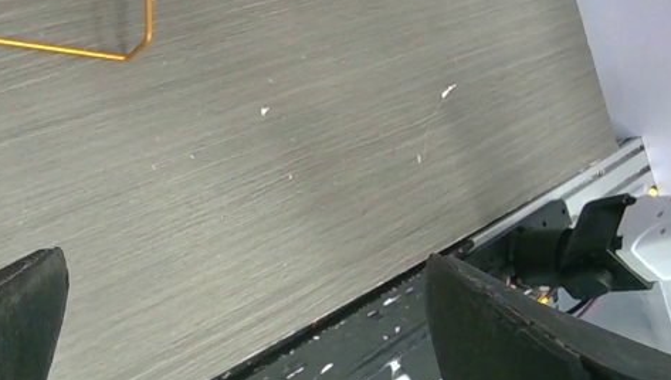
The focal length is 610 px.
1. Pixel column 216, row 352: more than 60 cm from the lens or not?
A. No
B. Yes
A
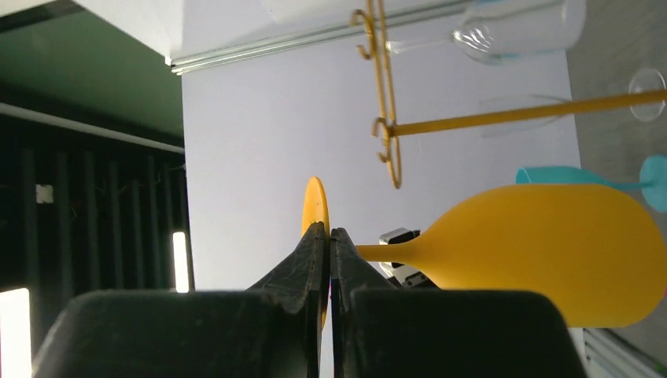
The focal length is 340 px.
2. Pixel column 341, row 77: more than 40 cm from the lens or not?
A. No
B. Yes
B
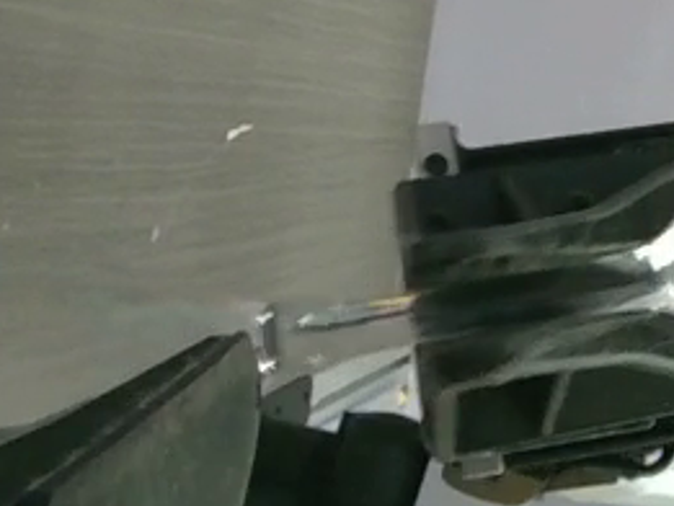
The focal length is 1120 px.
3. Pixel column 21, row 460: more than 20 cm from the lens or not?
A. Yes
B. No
B
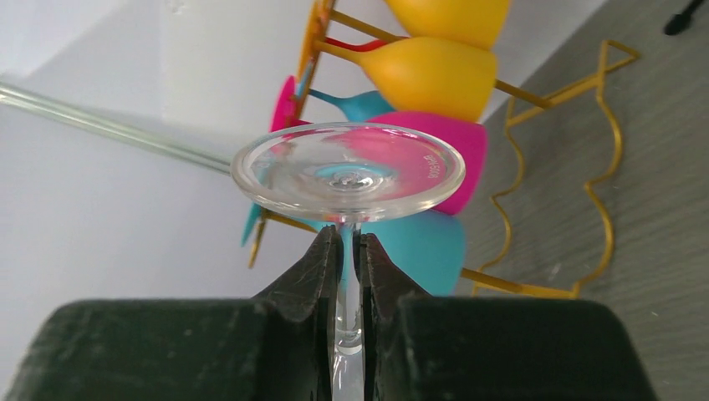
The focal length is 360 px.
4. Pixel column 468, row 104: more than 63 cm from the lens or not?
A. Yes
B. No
B
